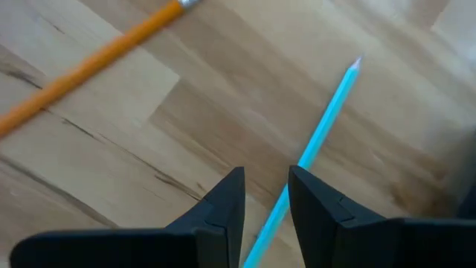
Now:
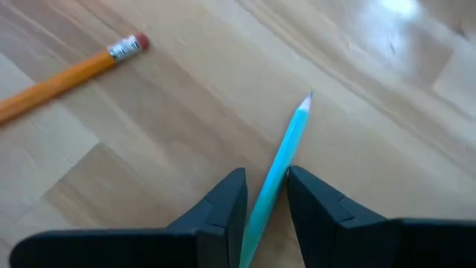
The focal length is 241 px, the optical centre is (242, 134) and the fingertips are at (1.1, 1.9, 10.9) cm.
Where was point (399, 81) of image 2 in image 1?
[405, 22]
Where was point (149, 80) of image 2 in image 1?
[210, 26]
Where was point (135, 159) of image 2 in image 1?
[209, 90]
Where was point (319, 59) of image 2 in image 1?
[346, 7]
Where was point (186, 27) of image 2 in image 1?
out of view
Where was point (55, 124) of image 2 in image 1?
[141, 64]
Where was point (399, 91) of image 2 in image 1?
[404, 30]
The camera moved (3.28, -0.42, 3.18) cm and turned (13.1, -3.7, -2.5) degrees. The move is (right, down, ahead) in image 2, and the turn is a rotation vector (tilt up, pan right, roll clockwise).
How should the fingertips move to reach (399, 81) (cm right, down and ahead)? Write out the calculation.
Same point in image 1: (405, 22)
Lens distortion: small
With the camera's turn undone = (405, 22) rotated by (-13.1, 3.7, 2.5) degrees = (419, 87)
Disparity in x = 419 - 399 = 20 px
Pixels from centre = 419 - 242 = 177 px
Depth = (focal length * move right - pixels from centre * move ahead) / disparity = (241 * 3.28 - 177 * 3.18) / 20 = (790.48 - 562.86) / 20 = 227.62 / 20 = 11.4 cm
Right of the camera = (x - centre x) * depth / focal length = (399 - 242) * 11.4 / 241 = 7.4 cm
Down from the camera = (y - centre y) * depth / focal length = (81 - 134) * 11.4 / 241 = -2.5 cm
Offset = (right, down, depth) - fingertips = (7.4, -2.5, 11.4) - (1.1, 1.9, 10.9) = (6.3, -4.4, 0.5) cm
Between the fingers? no
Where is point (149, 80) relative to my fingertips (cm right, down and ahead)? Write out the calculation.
Same point in image 1: (210, 26)
Lens distortion: small
With the camera's turn undone = (210, 26) rotated by (-13.1, 3.7, 2.5) degrees = (231, 87)
Disparity in x = 231 - 149 = 82 px
Pixels from centre = 231 - 242 = -11 px
Depth = (focal length * move right - pixels from centre * move ahead) / disparity = (241 * 3.28 - (-11) * 3.18) / 82 = (790.48 - (-34.98)) / 82 = 825.46 / 82 = 10.1 cm
Right of the camera = (x - centre x) * depth / focal length = (149 - 242) * 10.1 / 241 = -3.9 cm
Down from the camera = (y - centre y) * depth / focal length = (80 - 134) * 10.1 / 241 = -2.3 cm
Offset = (right, down, depth) - fingertips = (-3.9, -2.3, 10.1) - (1.1, 1.9, 10.9) = (-5.0, -4.2, -0.8) cm
Between the fingers? no
